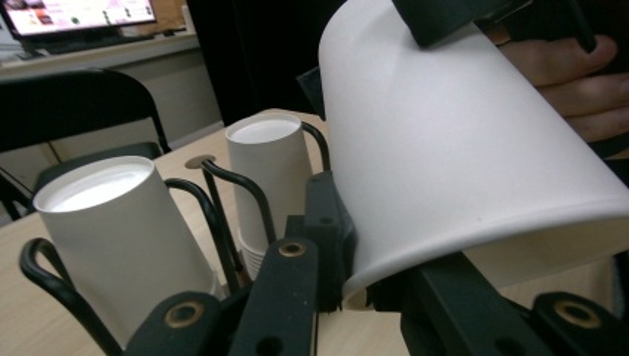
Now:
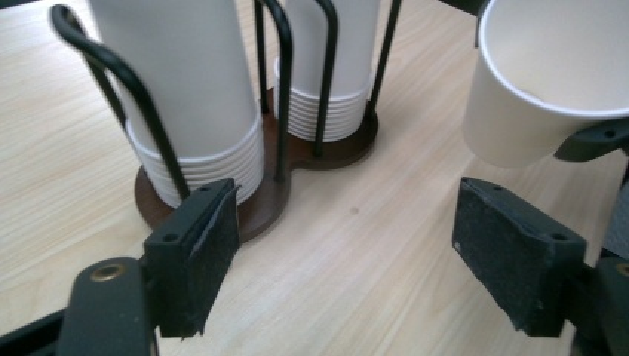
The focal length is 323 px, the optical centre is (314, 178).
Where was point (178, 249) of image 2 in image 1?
on the gripper
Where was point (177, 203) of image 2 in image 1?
out of view
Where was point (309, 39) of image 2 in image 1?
[253, 209]
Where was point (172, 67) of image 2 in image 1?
[115, 272]
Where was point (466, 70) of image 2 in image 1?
hidden
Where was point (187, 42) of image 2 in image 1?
[125, 251]
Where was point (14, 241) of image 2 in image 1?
out of view
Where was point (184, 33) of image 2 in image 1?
[122, 245]
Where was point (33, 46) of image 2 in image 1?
hidden
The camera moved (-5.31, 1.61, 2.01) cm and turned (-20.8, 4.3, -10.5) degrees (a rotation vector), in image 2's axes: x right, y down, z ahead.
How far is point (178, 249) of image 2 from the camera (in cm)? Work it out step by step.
In image 1: it moves with the camera, so can't triangulate
Depth ≈ 6.5 cm
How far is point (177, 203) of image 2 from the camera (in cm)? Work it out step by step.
In image 1: out of view, so can't triangulate
Depth ≈ 20.3 cm
